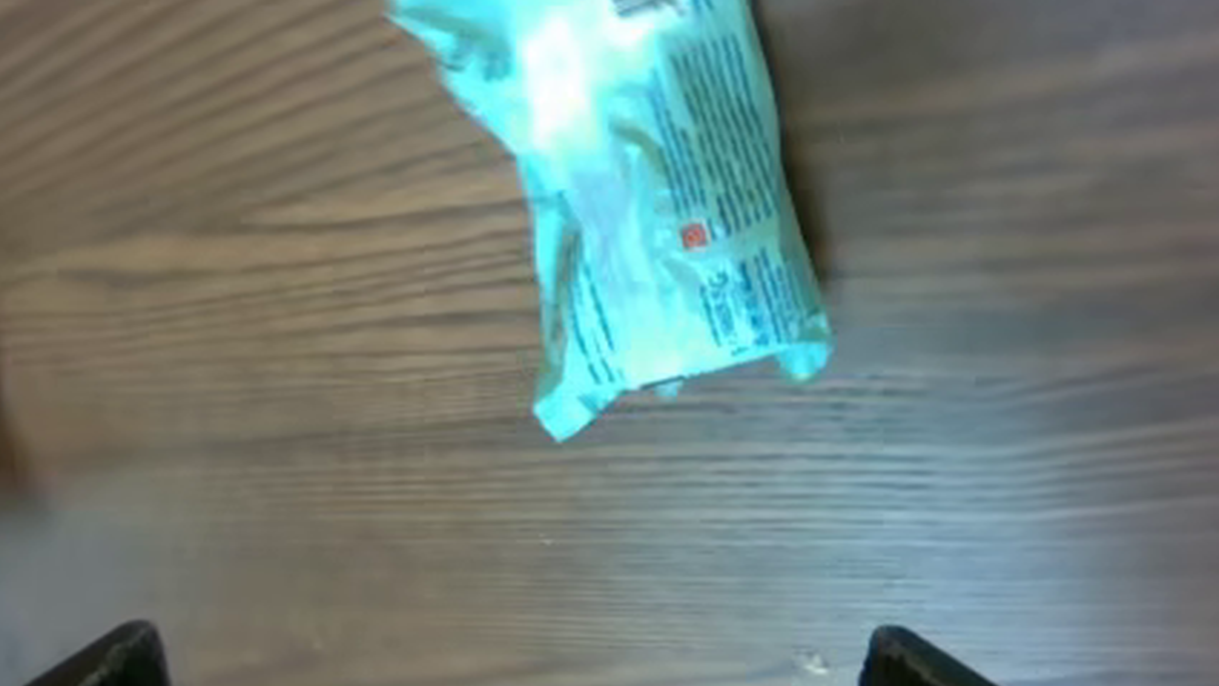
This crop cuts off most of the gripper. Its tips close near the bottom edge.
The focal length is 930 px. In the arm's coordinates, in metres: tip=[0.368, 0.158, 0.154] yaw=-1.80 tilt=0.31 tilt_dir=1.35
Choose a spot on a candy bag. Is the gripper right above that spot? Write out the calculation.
Candy bag: at (583, 24)
Where the gripper would land: (681, 277)
Error right in the picture ≈ -0.026 m
Error up in the picture ≈ 0.049 m
Picture right, in the arm's axes = (cos(yaw), sin(yaw)) = (cos(-1.80), sin(-1.80)) = (-0.227, -0.974)
Picture up, in the arm's axes = (-sin(yaw), cos(yaw)) = (0.974, -0.227)
Move = error right * picture right + error up * picture up = -0.026 * (-0.227, -0.974) + 0.049 * (0.974, -0.227) = (0.054, 0.014) m
New position = tip + move = (0.368, 0.158) + (0.054, 0.014) = (0.422, 0.172) m
Distance to move = sqrt(0.054^2 + 0.014^2) = 0.056 m
Lined up (within 0.02 m)? 0.056 >= 0.02, so no
